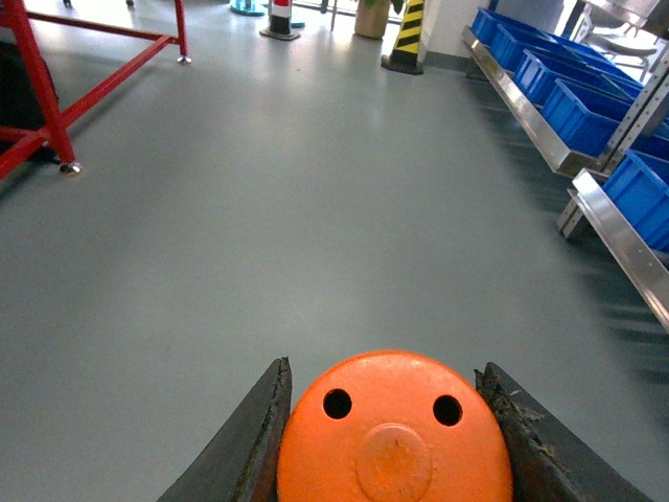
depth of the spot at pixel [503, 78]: 2.40 m.
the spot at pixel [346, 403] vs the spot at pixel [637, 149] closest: The spot at pixel [346, 403].
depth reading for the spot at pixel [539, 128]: 1.95 m.
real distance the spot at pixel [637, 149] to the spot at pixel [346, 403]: 1.96 m.
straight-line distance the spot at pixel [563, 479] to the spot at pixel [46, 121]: 1.98 m.
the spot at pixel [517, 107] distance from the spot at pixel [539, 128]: 0.30 m.
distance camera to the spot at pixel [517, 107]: 2.19 m.
